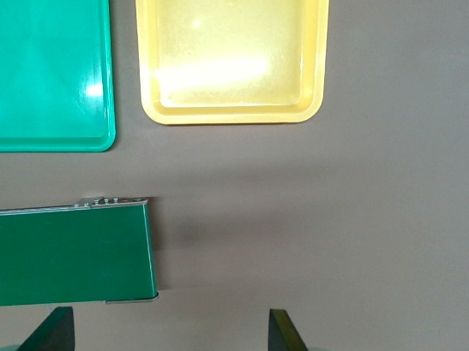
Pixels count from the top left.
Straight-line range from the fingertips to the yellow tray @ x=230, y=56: 43 centimetres.
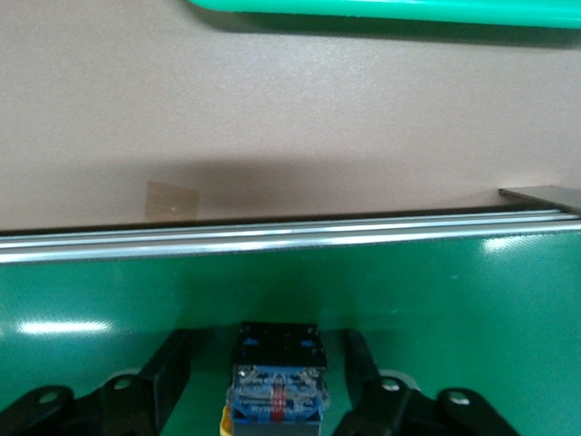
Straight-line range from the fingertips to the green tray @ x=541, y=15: 20 centimetres.
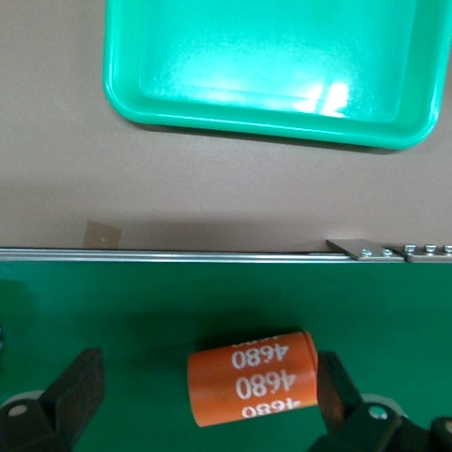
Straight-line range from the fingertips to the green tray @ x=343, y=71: 24 centimetres.
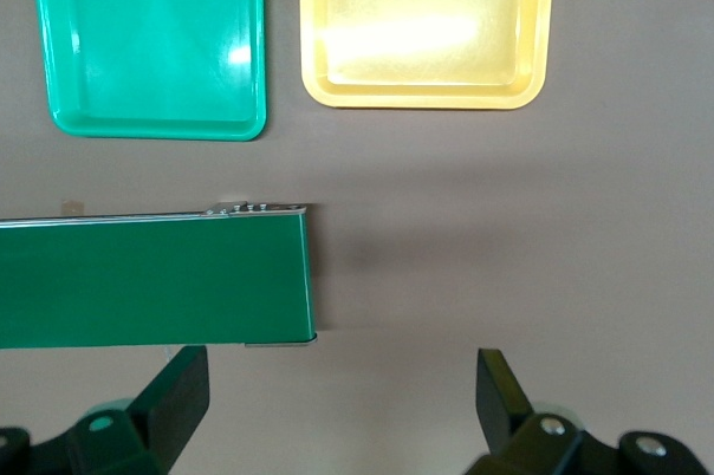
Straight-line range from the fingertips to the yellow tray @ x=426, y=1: 44 centimetres.
